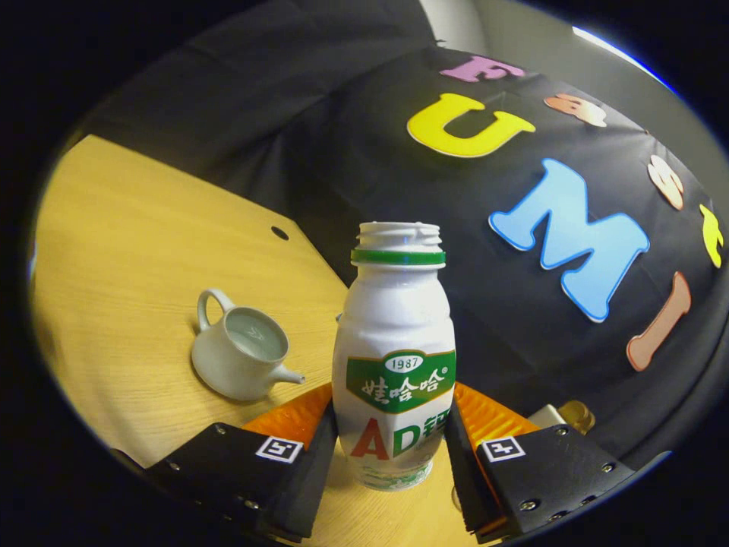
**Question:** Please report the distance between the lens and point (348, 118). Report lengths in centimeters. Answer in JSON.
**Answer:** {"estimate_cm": 59.1}

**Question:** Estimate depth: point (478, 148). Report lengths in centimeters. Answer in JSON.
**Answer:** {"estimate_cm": 50.8}

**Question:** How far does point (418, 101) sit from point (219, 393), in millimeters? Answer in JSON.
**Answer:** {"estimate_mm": 888}

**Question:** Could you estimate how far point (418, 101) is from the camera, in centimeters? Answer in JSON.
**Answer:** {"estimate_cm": 57.2}

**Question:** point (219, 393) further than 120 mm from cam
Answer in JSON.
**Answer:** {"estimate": true}

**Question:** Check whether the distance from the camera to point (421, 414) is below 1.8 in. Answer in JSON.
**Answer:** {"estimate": false}

